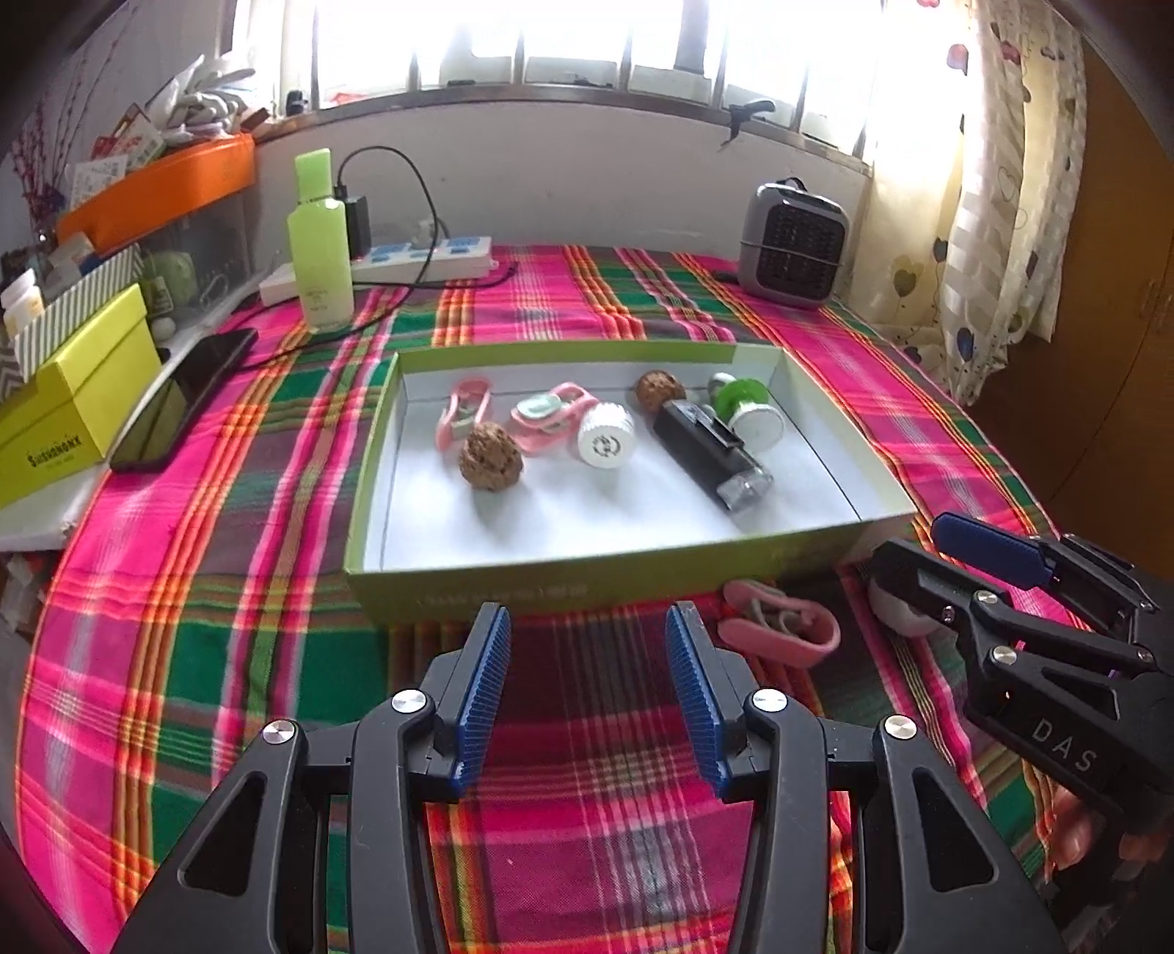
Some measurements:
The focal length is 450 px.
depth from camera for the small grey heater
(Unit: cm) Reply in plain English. The camera is separated from the small grey heater by 38.4 centimeters.
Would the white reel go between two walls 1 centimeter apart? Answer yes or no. no
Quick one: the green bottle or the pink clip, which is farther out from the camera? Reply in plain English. Between the pink clip and the green bottle, the more distant from the lens is the green bottle.
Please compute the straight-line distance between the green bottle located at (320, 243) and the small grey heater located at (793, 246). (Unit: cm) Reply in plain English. As the crow flies, the green bottle to the small grey heater is 44.3 centimeters.
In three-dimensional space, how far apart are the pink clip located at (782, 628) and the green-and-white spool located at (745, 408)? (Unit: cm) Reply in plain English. The distance of the pink clip from the green-and-white spool is about 11.6 centimeters.
